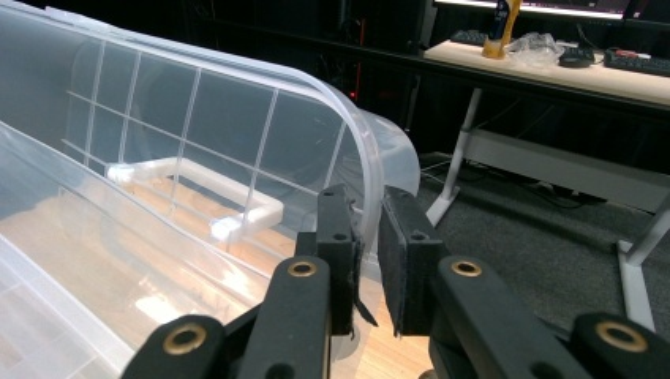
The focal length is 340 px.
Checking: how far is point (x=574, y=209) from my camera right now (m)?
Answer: about 1.677 metres
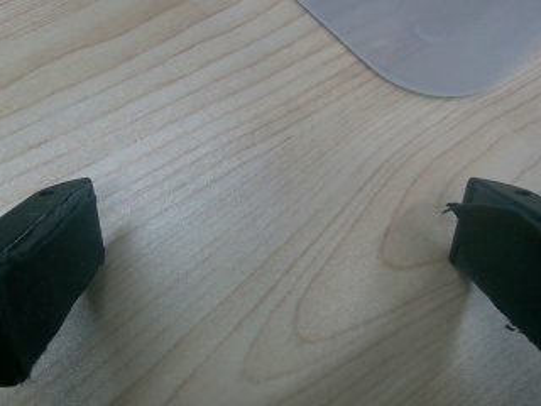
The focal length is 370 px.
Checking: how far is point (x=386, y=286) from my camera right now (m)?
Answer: about 0.098 metres
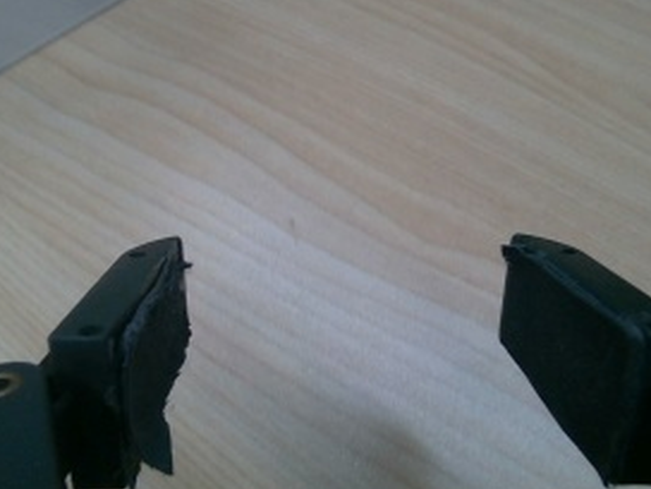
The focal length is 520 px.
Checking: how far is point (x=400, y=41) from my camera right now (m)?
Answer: about 0.217 metres
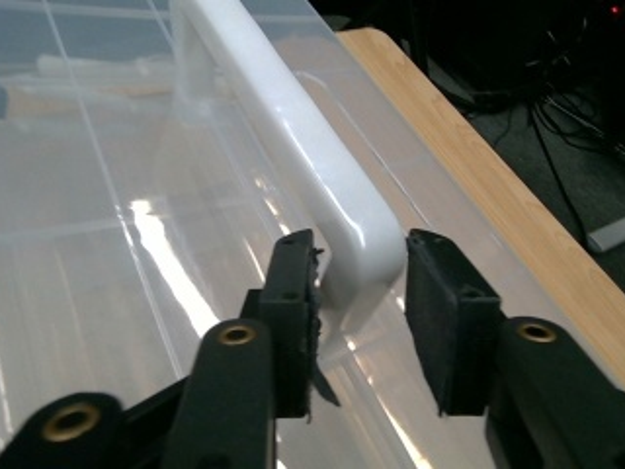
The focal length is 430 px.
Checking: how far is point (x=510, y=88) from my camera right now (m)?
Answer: about 1.502 metres
